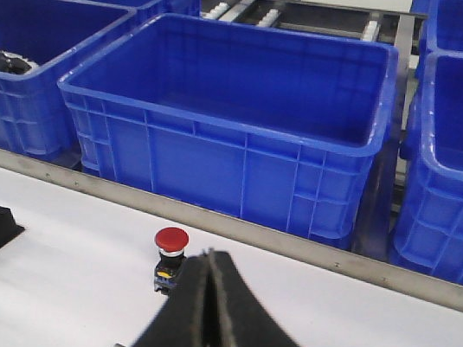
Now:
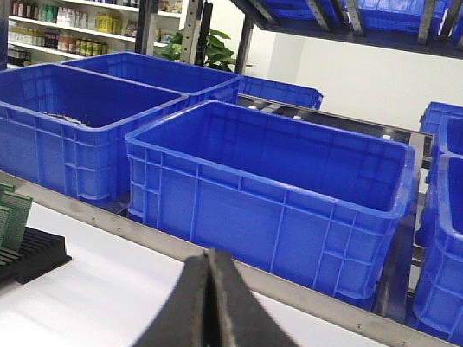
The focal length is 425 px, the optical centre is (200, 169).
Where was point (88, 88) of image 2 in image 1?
[24, 13]
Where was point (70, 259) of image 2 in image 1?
[22, 229]
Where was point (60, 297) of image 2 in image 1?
[11, 279]
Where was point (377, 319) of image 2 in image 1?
[357, 259]
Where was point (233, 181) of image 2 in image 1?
[187, 126]
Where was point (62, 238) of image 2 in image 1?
[8, 210]
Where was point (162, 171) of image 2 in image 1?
[107, 120]
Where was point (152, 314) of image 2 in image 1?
[114, 284]
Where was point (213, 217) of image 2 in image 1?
[172, 165]
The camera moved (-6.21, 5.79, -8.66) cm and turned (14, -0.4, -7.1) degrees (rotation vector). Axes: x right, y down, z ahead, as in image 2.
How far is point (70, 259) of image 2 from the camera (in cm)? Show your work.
In image 1: (22, 229)
Lens distortion: small
Without the rotation = (22, 229) rotated by (-14, 0.4, 7.1) degrees = (2, 316)
Parallax in x = 2 - 70 = -68 px
Pixels from centre = 2 - 200 = -198 px
Depth = (focal length * move right - pixels from centre * move ahead) / parallax = (425 * (-6.21) - (-198) * (-8.66)) / (-68) = (-2639.25 - 1714.68) / (-68) = -4353.93 / (-68) = 64.0 cm
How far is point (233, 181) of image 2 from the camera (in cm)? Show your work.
In image 1: (187, 126)
Lens distortion: small
Without the rotation = (187, 126) rotated by (-14, 0.4, 7.1) degrees = (189, 229)
Parallax in y = 229 - 181 = 48 px
Pixels from centre = 229 - 169 = 60 px
Depth = (focal length * move down - pixels from centre * move ahead) / parallax = (425 * 5.79 - 60 * (-8.66)) / 48 = (2460.75 - (-519.6)) / 48 = 2980.35 / 48 = 62.1 cm
